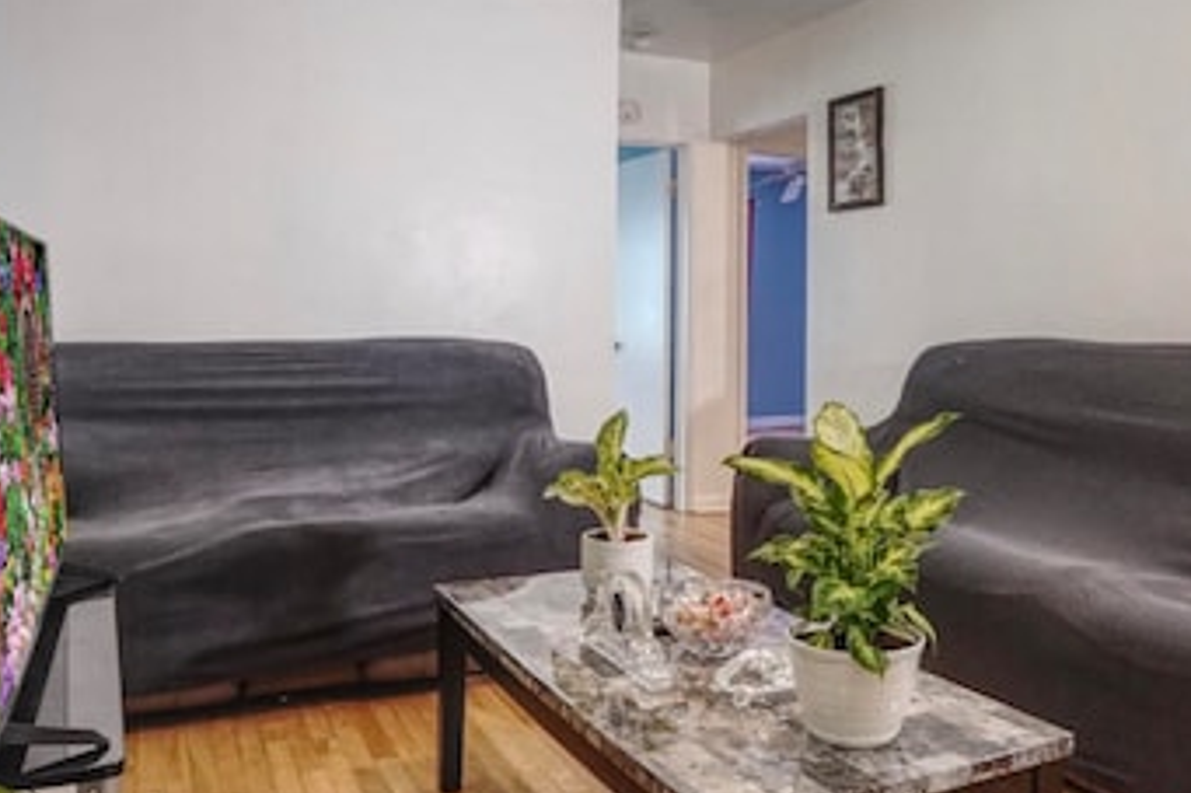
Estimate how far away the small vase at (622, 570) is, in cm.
204.7
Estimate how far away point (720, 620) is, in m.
1.75
